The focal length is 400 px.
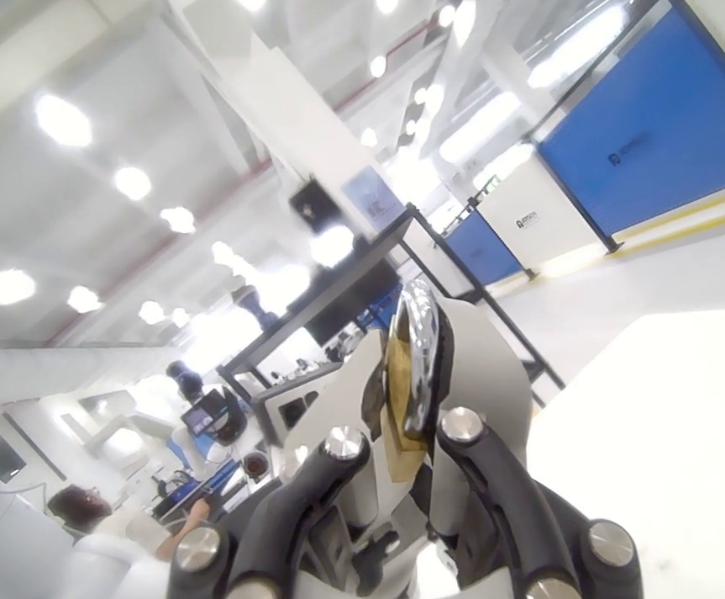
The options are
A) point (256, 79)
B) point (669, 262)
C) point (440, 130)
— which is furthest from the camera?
point (440, 130)

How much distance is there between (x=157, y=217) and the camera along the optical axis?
473.7cm

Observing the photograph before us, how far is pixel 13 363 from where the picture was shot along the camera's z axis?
190.68 inches

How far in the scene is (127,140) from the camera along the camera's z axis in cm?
380.6

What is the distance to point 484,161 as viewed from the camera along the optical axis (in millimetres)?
5473

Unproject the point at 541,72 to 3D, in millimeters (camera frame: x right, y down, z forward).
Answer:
(2325, -2983, 5261)

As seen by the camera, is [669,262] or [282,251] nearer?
[669,262]

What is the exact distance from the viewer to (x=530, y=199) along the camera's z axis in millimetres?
3419

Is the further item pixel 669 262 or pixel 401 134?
pixel 401 134

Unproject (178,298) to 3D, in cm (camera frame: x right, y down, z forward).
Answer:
(-247.1, 0.5, 576.3)

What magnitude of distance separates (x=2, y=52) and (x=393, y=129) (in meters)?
3.879

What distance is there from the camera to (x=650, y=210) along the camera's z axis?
2591 mm

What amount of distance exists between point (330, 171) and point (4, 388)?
4.637 meters

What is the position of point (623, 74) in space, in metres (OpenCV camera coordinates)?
(1.454, -1.274, 2.168)

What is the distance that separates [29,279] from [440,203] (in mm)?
4732

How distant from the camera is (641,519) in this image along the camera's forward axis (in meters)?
0.311

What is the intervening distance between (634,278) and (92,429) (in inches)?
248.55

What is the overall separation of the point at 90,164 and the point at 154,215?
950 millimetres

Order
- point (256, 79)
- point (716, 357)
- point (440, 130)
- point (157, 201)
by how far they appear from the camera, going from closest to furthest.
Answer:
point (716, 357) → point (256, 79) → point (157, 201) → point (440, 130)

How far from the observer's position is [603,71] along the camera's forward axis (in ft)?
7.413

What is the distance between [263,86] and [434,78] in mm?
3086

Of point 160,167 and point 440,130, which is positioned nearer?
point 160,167

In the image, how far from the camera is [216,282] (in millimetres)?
5810
